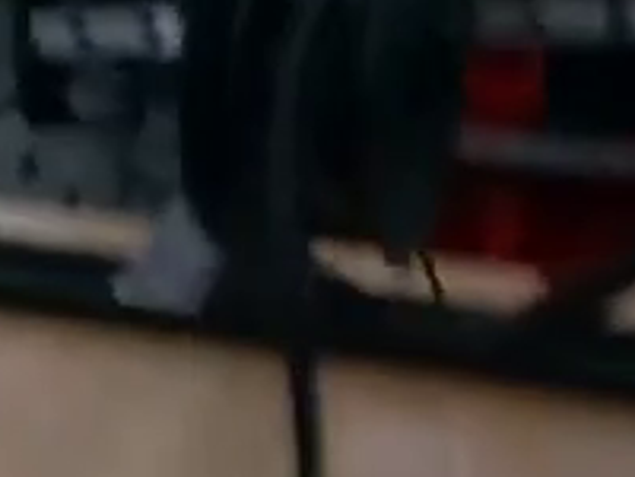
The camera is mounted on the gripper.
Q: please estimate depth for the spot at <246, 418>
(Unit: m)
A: 0.514 meters
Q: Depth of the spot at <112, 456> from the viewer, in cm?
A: 46.6 centimeters
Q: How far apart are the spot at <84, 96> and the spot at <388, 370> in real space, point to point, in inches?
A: 12.8 inches
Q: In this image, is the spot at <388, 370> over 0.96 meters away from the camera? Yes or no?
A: no
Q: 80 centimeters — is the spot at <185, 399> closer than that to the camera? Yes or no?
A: yes
